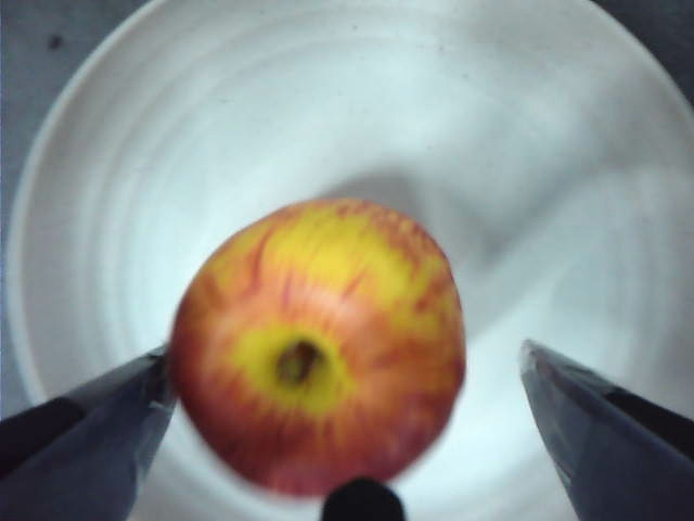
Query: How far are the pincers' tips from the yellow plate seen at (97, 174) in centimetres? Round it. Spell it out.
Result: nine centimetres
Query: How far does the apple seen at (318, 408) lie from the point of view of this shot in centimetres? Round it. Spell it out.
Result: ten centimetres
